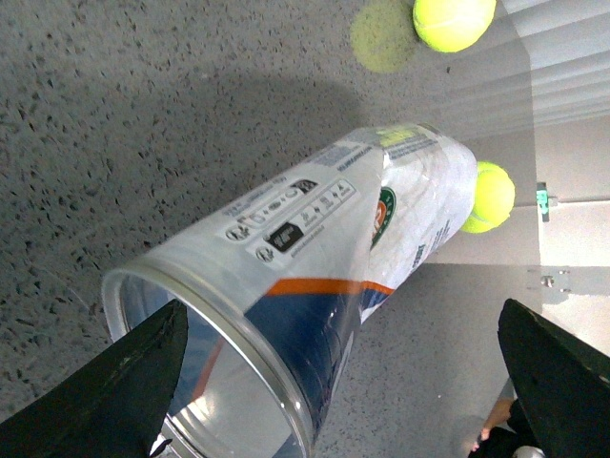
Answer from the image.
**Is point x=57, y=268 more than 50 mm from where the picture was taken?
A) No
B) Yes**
B) Yes

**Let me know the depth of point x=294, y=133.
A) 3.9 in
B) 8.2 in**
B) 8.2 in

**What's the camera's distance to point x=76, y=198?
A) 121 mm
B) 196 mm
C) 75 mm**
A) 121 mm

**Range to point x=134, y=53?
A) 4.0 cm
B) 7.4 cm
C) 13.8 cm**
C) 13.8 cm

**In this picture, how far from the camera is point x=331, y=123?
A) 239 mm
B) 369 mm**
A) 239 mm

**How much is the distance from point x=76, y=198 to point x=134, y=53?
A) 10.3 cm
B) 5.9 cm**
B) 5.9 cm

